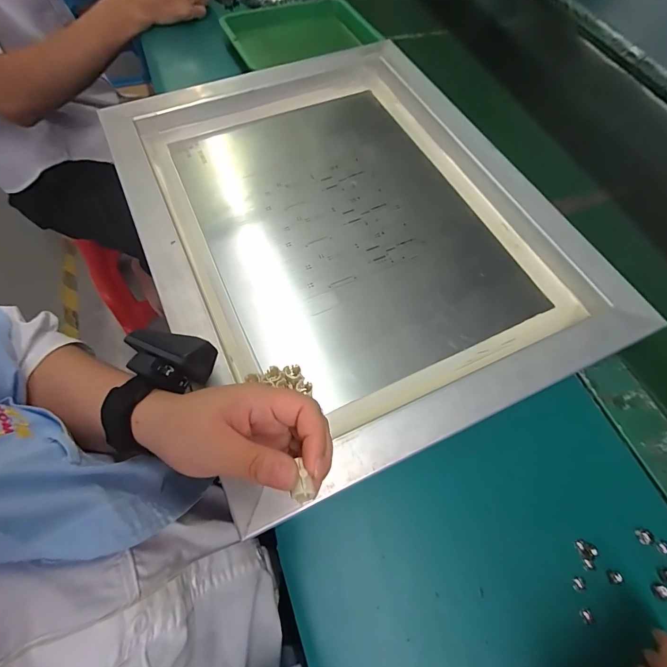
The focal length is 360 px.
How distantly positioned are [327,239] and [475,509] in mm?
293

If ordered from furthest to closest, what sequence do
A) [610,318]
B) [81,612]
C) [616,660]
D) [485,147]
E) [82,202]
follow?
[82,202], [485,147], [610,318], [616,660], [81,612]

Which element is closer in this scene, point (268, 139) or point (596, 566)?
point (596, 566)

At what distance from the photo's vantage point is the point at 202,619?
0.822 ft

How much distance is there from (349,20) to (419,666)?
0.83m

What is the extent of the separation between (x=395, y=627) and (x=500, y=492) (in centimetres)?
12.8

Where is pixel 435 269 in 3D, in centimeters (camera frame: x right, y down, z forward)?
(10.7, -6.9, 39.4)

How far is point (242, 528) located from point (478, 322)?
280 millimetres

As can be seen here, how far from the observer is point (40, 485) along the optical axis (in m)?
0.18

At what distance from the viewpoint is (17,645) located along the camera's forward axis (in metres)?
0.15

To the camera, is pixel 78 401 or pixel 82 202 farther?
pixel 82 202

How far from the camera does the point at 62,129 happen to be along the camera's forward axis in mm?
677

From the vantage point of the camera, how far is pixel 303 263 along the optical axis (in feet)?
1.26

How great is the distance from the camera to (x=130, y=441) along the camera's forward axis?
0.24 m

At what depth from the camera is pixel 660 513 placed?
0.30 m

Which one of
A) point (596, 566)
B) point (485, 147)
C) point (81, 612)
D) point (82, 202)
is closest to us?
point (81, 612)

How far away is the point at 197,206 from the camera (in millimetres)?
415

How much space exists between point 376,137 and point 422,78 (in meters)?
0.11

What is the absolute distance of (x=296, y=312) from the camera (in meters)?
0.36

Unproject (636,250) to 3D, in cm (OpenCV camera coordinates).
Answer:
(35.8, -9.8, 45.3)

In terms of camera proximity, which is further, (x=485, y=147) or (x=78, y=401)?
(x=485, y=147)

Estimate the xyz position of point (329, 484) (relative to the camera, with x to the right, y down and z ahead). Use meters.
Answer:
(-0.004, 0.112, 0.266)

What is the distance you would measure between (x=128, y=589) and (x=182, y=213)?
347 millimetres
